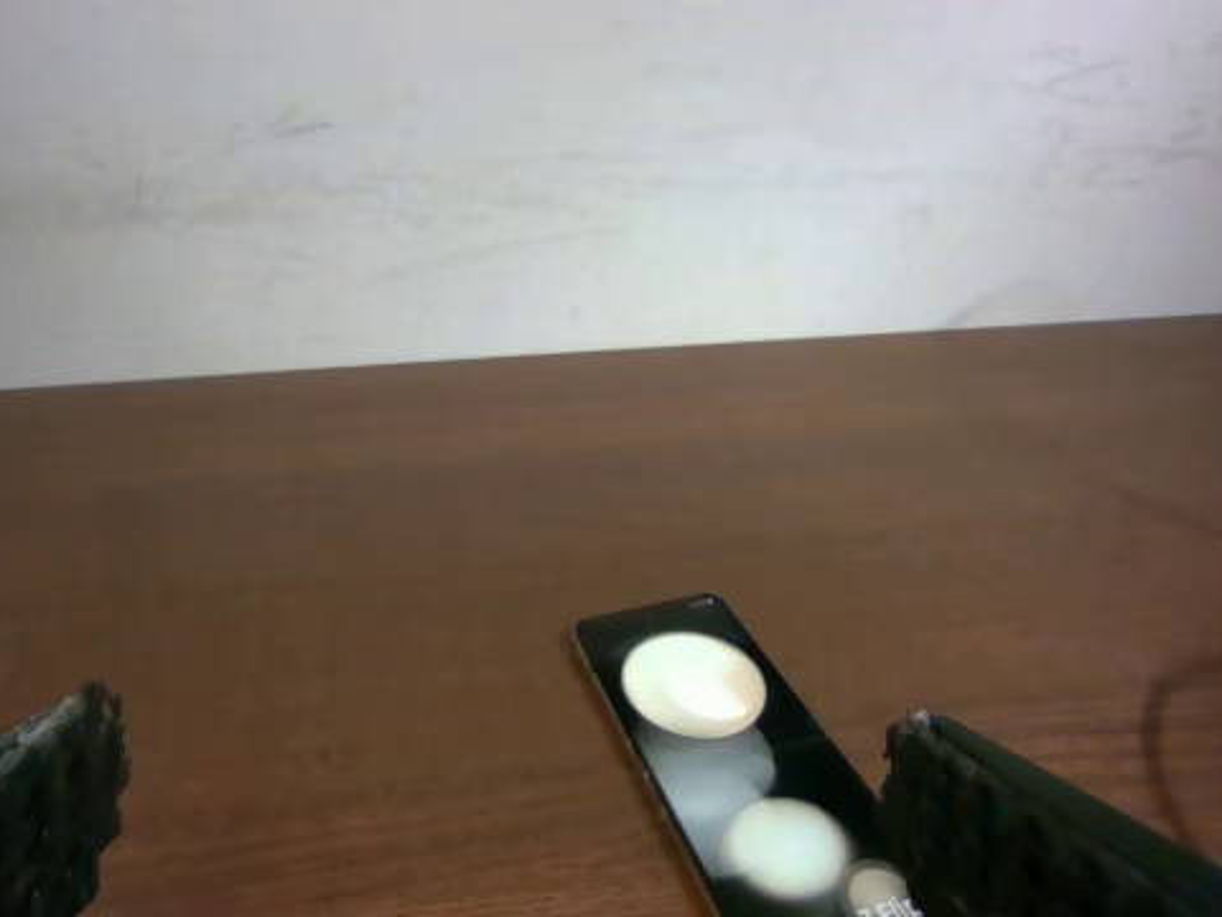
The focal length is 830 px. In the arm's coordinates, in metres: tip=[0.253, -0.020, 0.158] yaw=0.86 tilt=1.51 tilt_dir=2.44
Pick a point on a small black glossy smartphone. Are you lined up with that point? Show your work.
Small black glossy smartphone: pixel (765, 798)
Spot straight below the gripper: below the picture
Error right in the picture ~ 0.080 m
Error up in the picture ~ 0.125 m
Picture right, in the arm's axes = (cos(yaw), sin(yaw)) = (cos(0.86), sin(0.86)) = (0.652, 0.758)
Picture up, in the arm's axes = (-sin(yaw), cos(yaw)) = (-0.758, 0.652)
Move = error right * picture right + error up * picture up = 0.080 * (0.652, 0.758) + 0.125 * (-0.758, 0.652) = (-0.043, 0.142) m
Target = tip + move = (0.253, -0.020) + (-0.043, 0.142) = (0.210, 0.122) m
Length of the move = sqrt((-0.043)**2 + 0.142**2) = 0.148 m
Lined up (within 0.02 m)? 0.148 >= 0.02, so no
